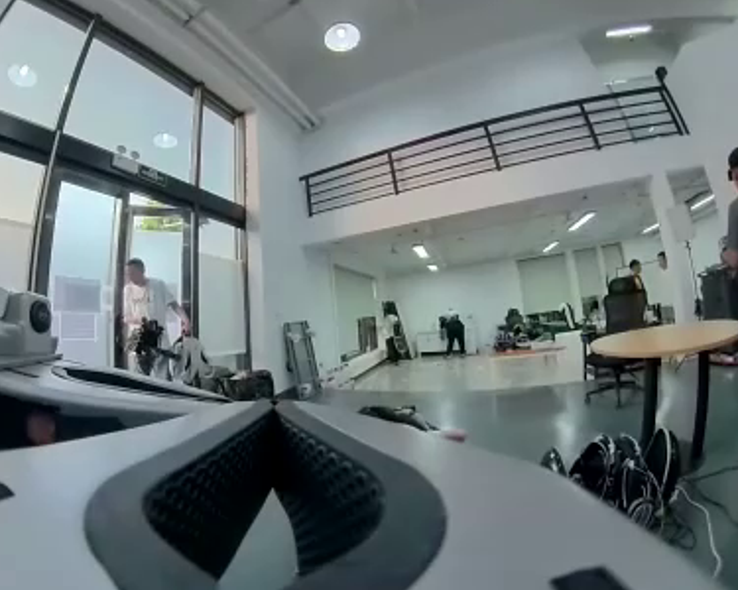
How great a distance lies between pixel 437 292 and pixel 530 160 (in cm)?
437.3

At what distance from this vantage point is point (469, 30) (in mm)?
3970

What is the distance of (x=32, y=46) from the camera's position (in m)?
0.991

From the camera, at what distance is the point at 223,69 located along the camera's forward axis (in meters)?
3.068

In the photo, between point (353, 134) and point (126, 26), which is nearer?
point (126, 26)

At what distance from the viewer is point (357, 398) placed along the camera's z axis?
4202mm

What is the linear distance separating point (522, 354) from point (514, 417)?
1.257 metres

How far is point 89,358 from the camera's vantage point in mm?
1813

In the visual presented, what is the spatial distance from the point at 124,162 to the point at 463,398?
187.18 inches

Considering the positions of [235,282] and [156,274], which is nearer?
[156,274]

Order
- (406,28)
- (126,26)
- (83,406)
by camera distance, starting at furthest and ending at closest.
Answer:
(406,28), (126,26), (83,406)

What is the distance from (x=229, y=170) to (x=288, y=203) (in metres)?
1.133

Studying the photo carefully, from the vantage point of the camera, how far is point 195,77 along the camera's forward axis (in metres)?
2.968

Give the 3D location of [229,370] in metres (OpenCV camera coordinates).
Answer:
(-1.662, 0.980, 3.354)

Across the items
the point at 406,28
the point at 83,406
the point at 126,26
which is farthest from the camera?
the point at 406,28

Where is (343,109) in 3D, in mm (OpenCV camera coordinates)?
(-311, -3450, 4971)

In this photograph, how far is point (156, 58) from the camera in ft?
7.692

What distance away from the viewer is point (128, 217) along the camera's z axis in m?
2.205

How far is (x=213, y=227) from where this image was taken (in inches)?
134.89

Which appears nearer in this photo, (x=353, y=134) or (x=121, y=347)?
(x=121, y=347)

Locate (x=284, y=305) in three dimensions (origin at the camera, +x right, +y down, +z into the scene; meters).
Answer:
(-1.234, 0.175, 4.296)

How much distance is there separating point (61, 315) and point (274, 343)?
8.895 feet

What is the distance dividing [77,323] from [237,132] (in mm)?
3676
